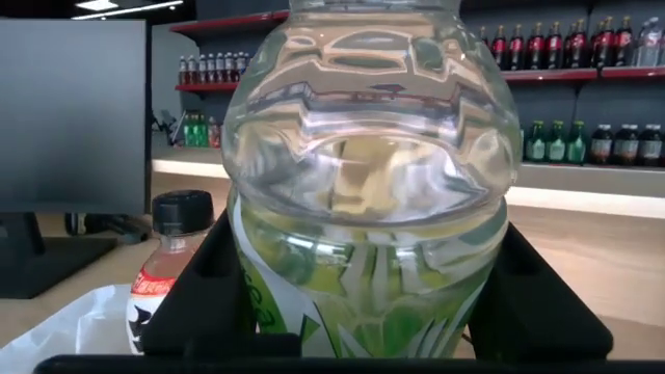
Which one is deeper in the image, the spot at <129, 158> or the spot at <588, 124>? The spot at <588, 124>.
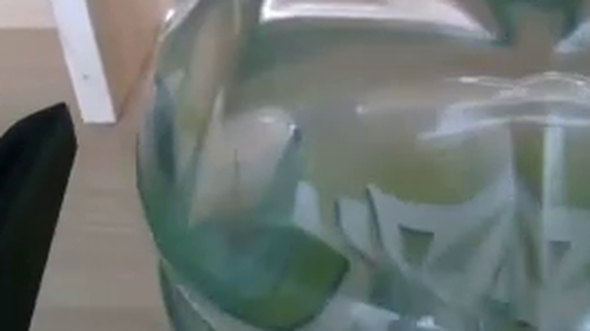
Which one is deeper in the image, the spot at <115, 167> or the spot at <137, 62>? The spot at <137, 62>.
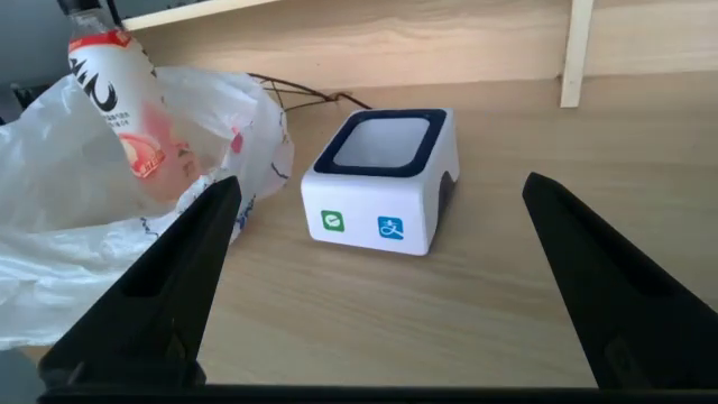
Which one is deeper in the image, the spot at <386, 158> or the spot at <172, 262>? The spot at <386, 158>.
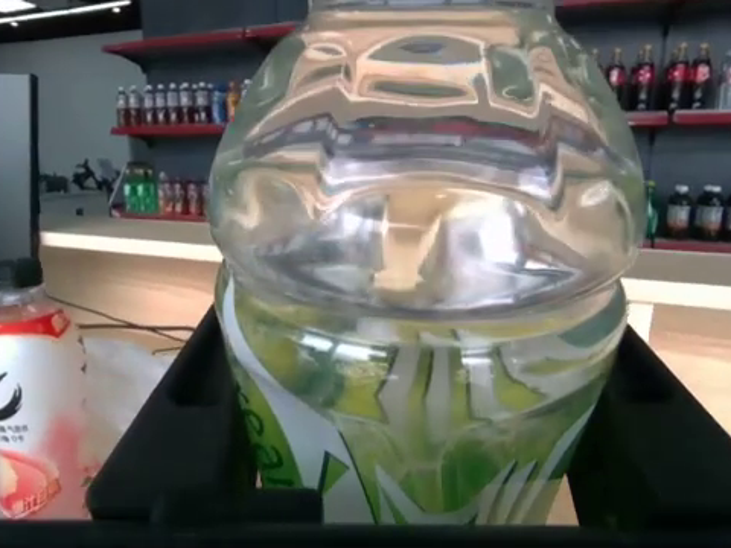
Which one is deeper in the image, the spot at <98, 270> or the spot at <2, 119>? The spot at <98, 270>.
